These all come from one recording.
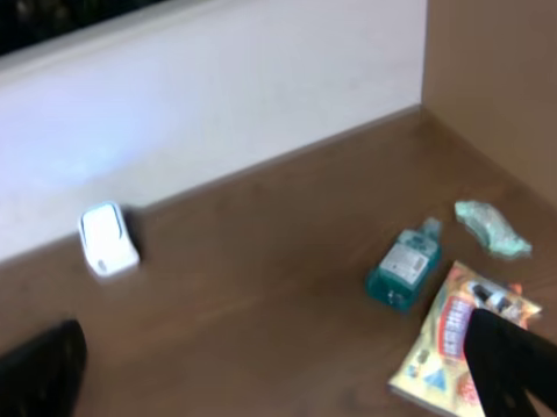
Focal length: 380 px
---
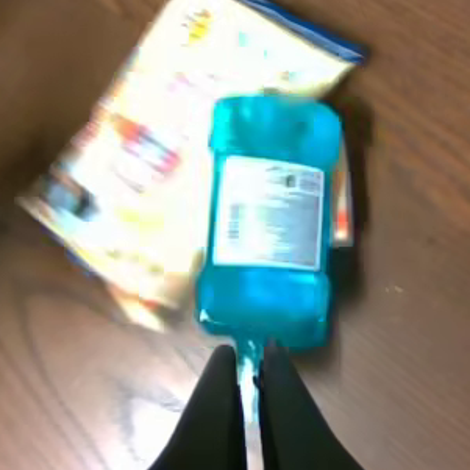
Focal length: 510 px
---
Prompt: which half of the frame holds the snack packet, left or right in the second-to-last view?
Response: Right.

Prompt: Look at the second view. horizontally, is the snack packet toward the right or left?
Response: Left.

